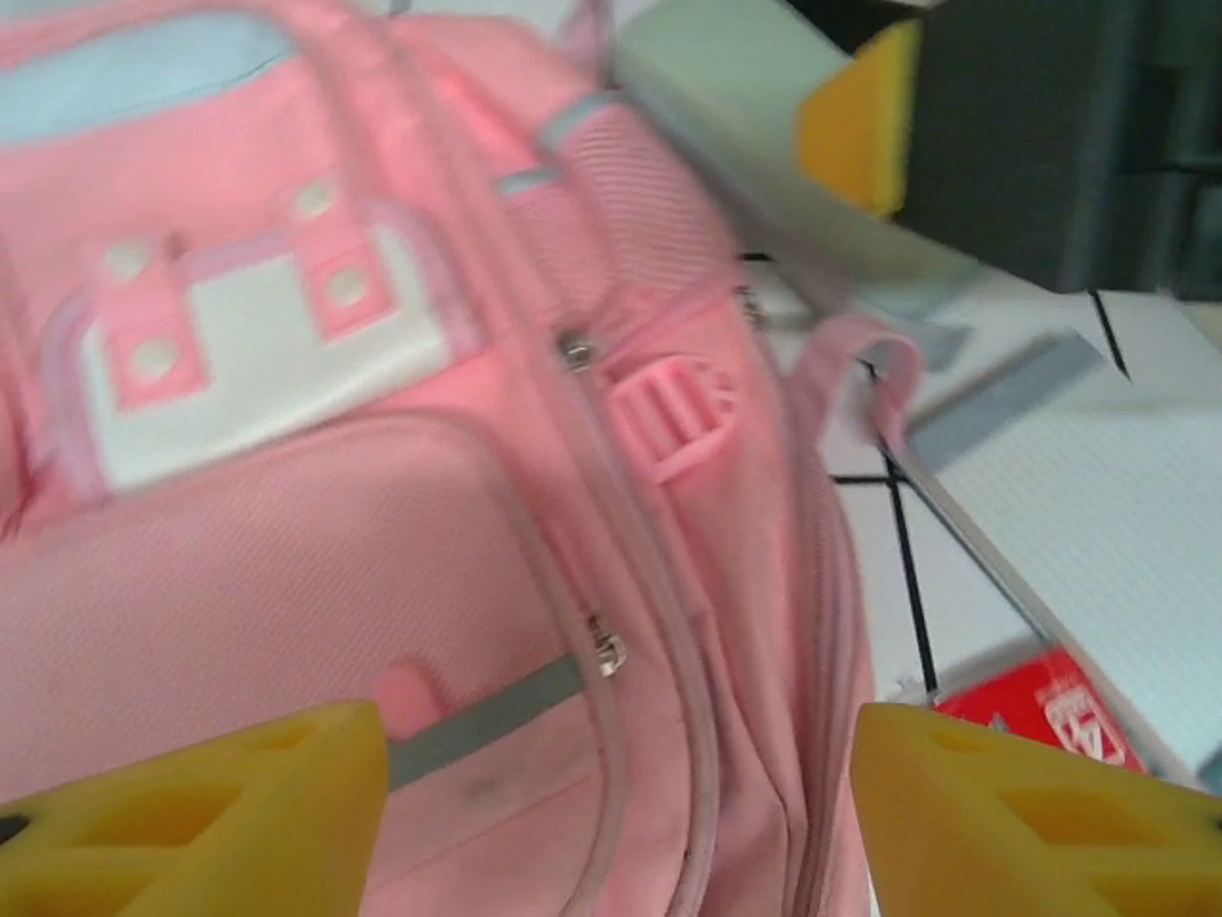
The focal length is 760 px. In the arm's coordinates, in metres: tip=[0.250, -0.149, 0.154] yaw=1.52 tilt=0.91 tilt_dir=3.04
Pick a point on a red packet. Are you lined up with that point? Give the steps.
Red packet: at (1045, 702)
Going straight down, the gripper lands at: (593, 777)
Error right in the picture: about 0.140 m
Error up in the picture: about 0.024 m
Picture right, in the arm's axes = (cos(yaw), sin(yaw)) = (cos(1.52), sin(1.52)) = (0.051, 0.999)
Picture up, in the arm's axes = (-sin(yaw), cos(yaw)) = (-0.999, 0.051)
Move = error right * picture right + error up * picture up = 0.140 * (0.051, 0.999) + 0.024 * (-0.999, 0.051) = (-0.017, 0.141) m
Target = tip + move = (0.250, -0.149) + (-0.017, 0.141) = (0.233, -0.008) m
Distance to move = sqrt((-0.017)^2 + 0.141^2) = 0.142 m
Lined up (within 0.02 m)? 0.142 >= 0.02, so no
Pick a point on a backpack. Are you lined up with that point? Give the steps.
Backpack: at (401, 409)
Going straight down, the gripper lands at: (593, 777)
Error right in the picture: about -0.056 m
Error up in the picture: about 0.098 m
Picture right, in the arm's axes = (cos(yaw), sin(yaw)) = (cos(1.52), sin(1.52)) = (0.051, 0.999)
Picture up, in the arm's axes = (-sin(yaw), cos(yaw)) = (-0.999, 0.051)
Move = error right * picture right + error up * picture up = -0.056 * (0.051, 0.999) + 0.098 * (-0.999, 0.051) = (-0.101, -0.051) m
Target = tip + move = (0.250, -0.149) + (-0.101, -0.051) = (0.149, -0.200) m
Distance to move = sqrt((-0.101)^2 + (-0.051)^2) = 0.113 m
Lined up (within 0.02 m)? 0.113 >= 0.02, so no
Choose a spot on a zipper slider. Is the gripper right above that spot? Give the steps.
Zipper slider: at (608, 648)
Going straight down, the gripper lands at: (593, 777)
Error right in the picture: about 0.003 m
Error up in the picture: about 0.031 m
Picture right, in the arm's axes = (cos(yaw), sin(yaw)) = (cos(1.52), sin(1.52)) = (0.051, 0.999)
Picture up, in the arm's axes = (-sin(yaw), cos(yaw)) = (-0.999, 0.051)
Move = error right * picture right + error up * picture up = 0.003 * (0.051, 0.999) + 0.031 * (-0.999, 0.051) = (-0.031, 0.005) m
Target = tip + move = (0.250, -0.149) + (-0.031, 0.005) = (0.219, -0.144) m
Distance to move = sqrt((-0.031)^2 + 0.005^2) = 0.031 m
Lined up (within 0.02 m)? 0.031 >= 0.02, so no
